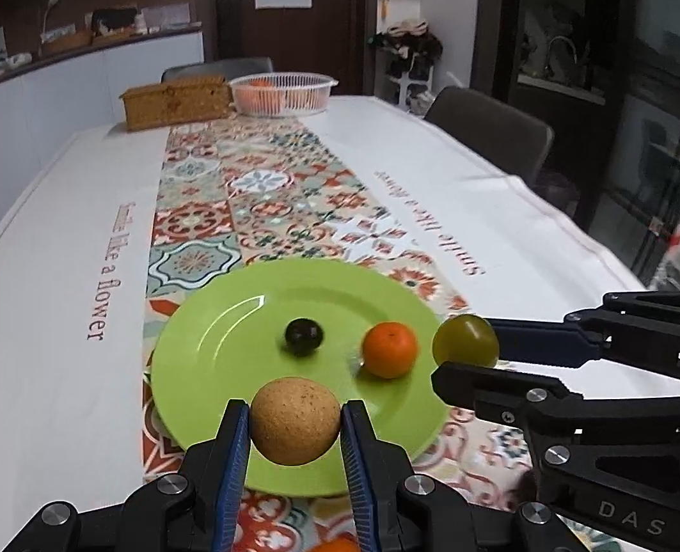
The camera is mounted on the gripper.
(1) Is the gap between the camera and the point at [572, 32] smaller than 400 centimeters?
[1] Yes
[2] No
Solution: 1
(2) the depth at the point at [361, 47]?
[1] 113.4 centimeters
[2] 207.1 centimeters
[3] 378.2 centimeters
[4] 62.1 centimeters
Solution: 2
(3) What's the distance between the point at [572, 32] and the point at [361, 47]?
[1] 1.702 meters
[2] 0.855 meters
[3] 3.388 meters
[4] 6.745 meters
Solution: 1
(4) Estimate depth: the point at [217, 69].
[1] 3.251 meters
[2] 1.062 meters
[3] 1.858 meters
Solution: 2
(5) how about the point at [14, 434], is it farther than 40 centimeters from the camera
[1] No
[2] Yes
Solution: 1
